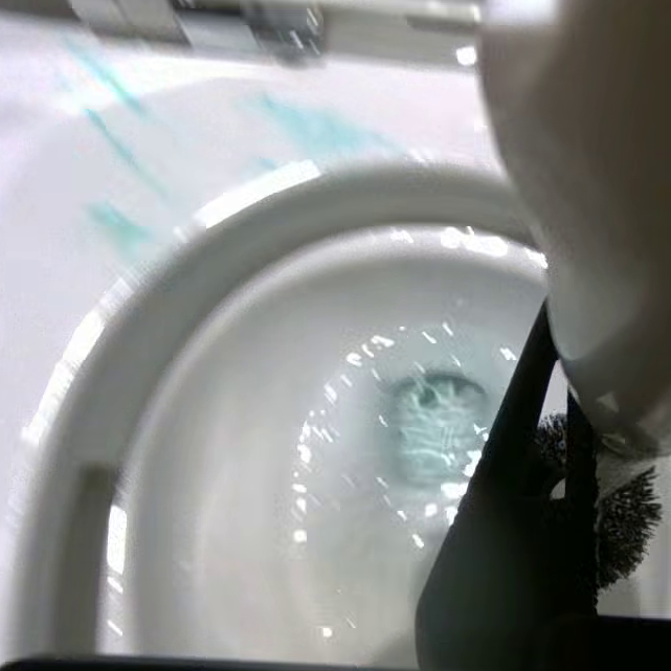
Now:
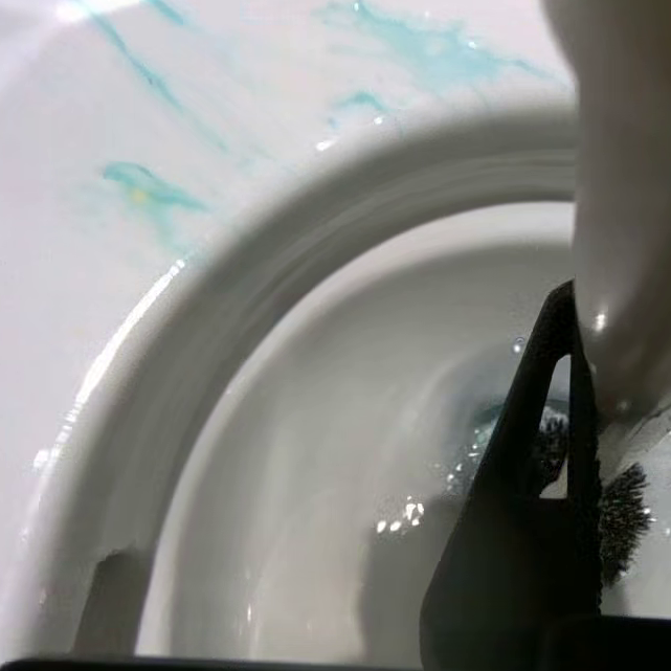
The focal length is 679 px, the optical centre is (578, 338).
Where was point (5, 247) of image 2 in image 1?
[27, 263]
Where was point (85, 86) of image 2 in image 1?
[79, 158]
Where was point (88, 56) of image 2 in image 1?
[82, 137]
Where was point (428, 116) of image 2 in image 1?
[309, 175]
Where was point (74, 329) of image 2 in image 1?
[69, 315]
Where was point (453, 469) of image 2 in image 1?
[370, 431]
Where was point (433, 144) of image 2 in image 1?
[317, 192]
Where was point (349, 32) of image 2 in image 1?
[256, 118]
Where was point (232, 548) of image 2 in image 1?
[183, 473]
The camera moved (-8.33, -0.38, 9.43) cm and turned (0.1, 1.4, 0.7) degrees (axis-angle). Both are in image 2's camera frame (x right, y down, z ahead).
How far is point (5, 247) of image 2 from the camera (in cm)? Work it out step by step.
Match in image 1: (27, 263)
Lens distortion: too large to triangulate
Depth ~ 17.2 cm
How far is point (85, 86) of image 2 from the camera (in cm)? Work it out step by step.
Match in image 1: (79, 158)
Lens distortion: too large to triangulate
Depth ~ 18.6 cm
